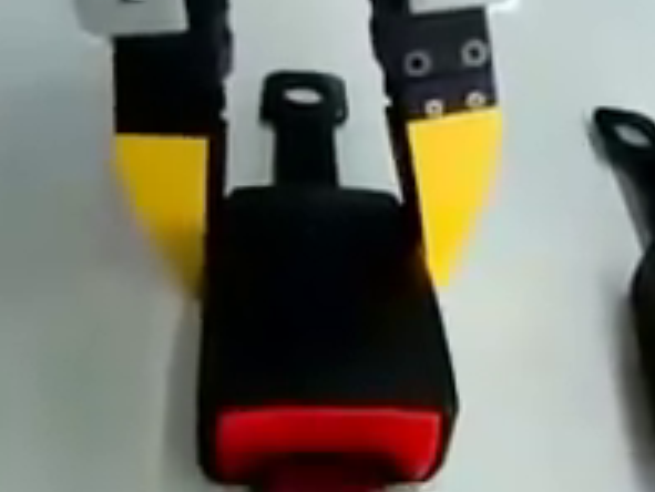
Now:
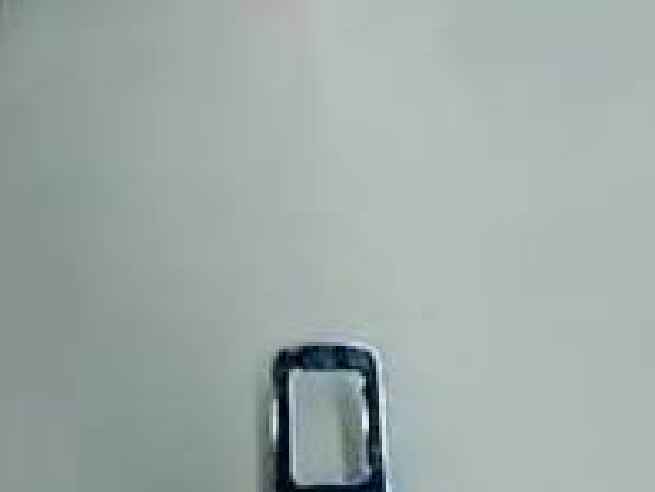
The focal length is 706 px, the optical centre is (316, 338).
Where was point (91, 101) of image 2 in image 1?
out of view
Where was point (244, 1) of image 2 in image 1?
out of view
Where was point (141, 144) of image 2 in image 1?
out of view
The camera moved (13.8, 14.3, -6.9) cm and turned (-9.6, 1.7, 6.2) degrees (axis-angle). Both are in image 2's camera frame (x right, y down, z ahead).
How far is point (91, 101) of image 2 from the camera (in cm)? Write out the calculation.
Same point in image 1: out of view, so can't triangulate
Depth ≈ 19.7 cm
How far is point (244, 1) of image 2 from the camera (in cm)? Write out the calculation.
Same point in image 1: out of view, so can't triangulate
Depth ≈ 22.0 cm
